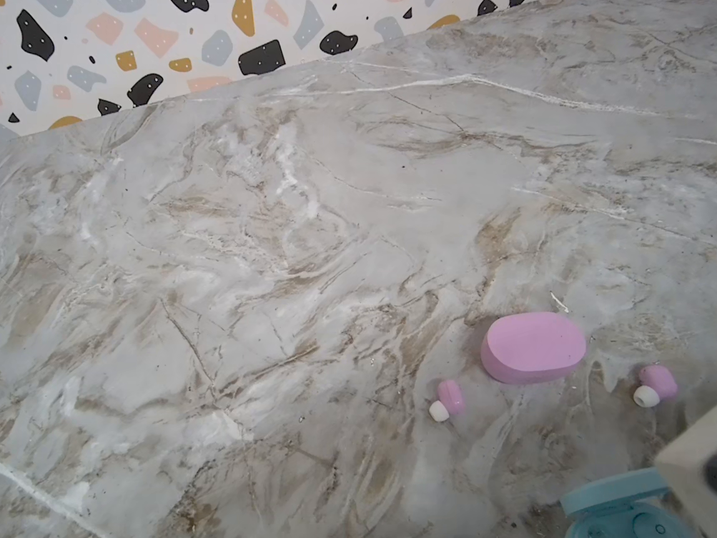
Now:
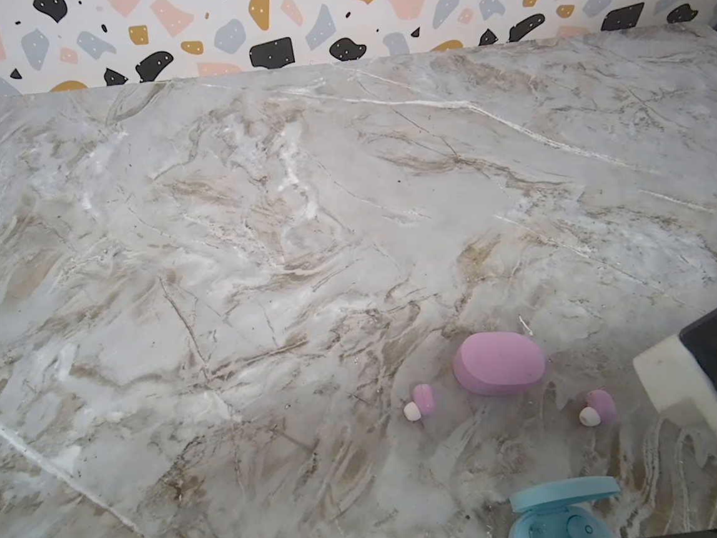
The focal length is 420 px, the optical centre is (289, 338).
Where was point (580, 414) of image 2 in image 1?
[634, 395]
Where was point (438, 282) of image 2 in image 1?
[455, 267]
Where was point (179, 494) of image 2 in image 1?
[192, 525]
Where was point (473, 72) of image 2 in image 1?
[473, 44]
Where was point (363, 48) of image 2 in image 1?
[354, 38]
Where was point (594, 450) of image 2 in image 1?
[656, 434]
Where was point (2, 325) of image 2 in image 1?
[8, 365]
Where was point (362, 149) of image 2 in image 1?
[361, 139]
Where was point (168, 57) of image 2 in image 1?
[158, 79]
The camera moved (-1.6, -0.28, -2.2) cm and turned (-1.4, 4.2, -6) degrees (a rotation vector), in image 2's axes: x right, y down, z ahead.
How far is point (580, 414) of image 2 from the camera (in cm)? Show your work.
Match in image 1: (634, 395)
Lens distortion: small
Corrected for the turn = (634, 395) rotated by (1.4, -4.2, 6) degrees = (577, 414)
Disparity in x = 577 - 580 = -3 px, too small to triangulate
Depth by eye ≈ 29.9 cm
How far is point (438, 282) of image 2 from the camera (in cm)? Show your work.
Match in image 1: (455, 267)
Lens distortion: small
Corrected for the turn = (455, 267) rotated by (1.4, -4.2, 6) degrees = (428, 274)
Disparity in x = 428 - 438 = -10 px
Pixels from centre = 428 - 289 = 139 px
Depth = (focal length · move right - pixels from centre · move ahead) / disparity = (420 · (-1.6) - 139 · (-2.2)) / (-10) = (-672 - (-305.8)) / (-10) = -366.2 / (-10) = 36.6 cm
